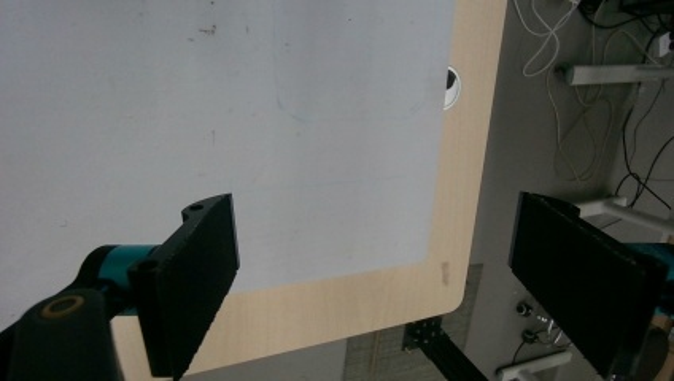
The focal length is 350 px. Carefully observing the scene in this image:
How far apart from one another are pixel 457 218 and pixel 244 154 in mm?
318

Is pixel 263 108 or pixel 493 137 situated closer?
pixel 263 108

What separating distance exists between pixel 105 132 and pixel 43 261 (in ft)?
0.447

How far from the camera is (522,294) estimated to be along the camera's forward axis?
1.765m

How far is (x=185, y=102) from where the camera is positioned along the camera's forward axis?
32.2 centimetres

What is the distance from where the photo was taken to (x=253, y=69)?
13.12 inches

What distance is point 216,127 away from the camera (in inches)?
13.29

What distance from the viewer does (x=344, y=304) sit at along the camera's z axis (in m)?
0.478

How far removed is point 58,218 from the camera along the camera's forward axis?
0.314m

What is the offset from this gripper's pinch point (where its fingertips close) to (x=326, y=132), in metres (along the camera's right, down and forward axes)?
(-0.019, -0.069, 0.265)

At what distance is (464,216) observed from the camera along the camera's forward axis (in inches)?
20.01

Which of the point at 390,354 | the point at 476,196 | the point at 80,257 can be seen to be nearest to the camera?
the point at 80,257

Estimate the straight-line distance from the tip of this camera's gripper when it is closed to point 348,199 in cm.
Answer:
30.0

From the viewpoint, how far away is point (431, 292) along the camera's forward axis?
20.90 inches

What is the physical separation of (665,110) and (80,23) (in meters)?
2.367

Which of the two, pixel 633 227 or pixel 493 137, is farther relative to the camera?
pixel 633 227

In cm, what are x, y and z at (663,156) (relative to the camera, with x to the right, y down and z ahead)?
(173.8, -18.0, 182.5)

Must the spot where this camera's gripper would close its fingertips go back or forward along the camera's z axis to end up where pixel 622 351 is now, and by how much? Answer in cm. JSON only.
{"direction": "back", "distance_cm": 3.8}

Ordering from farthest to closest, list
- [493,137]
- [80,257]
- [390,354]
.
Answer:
1. [390,354]
2. [493,137]
3. [80,257]

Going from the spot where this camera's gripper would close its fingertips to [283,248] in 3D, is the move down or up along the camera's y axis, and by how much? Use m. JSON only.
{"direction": "down", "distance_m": 0.061}

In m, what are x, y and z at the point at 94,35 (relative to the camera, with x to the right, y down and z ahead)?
(-0.201, -0.128, 0.285)

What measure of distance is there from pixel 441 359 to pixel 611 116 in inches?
53.53

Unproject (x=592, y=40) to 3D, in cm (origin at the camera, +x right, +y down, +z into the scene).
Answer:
(106.4, -62.4, 142.7)

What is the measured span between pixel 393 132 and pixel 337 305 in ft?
0.806

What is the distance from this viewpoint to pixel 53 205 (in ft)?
1.015

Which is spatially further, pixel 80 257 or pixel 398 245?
pixel 398 245

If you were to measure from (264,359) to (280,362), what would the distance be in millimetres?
66
